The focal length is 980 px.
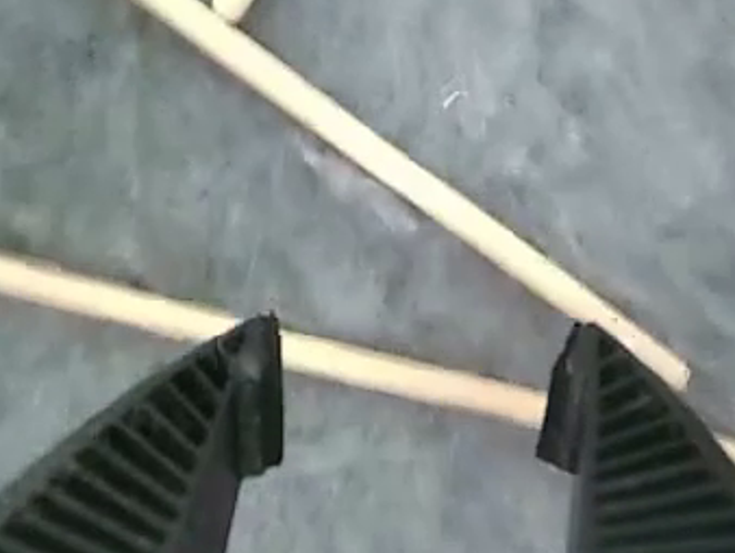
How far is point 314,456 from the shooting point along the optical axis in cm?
18.3

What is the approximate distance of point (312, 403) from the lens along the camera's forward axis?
18.0 cm

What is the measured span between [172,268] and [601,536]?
9.9 centimetres

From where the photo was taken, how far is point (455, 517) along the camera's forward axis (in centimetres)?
18.7

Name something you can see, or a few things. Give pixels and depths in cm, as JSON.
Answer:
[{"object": "flat chopstick", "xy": [35, 284], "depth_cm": 16.8}]

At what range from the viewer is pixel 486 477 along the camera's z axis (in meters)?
0.185

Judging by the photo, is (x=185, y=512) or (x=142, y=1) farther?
(x=142, y=1)

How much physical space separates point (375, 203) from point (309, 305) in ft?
0.071

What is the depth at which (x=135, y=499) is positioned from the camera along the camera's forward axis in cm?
9.9

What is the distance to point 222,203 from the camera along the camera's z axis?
16.9 cm

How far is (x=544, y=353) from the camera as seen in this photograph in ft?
0.588

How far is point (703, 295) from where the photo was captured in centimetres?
17.8

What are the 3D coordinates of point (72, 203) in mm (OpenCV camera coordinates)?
(-51, -13, 168)

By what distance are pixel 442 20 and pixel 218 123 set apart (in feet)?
0.137

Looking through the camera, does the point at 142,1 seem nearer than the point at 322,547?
Yes

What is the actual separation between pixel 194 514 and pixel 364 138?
0.082 m

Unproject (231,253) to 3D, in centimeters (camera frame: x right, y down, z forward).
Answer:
(-2.4, -0.4, 17.1)
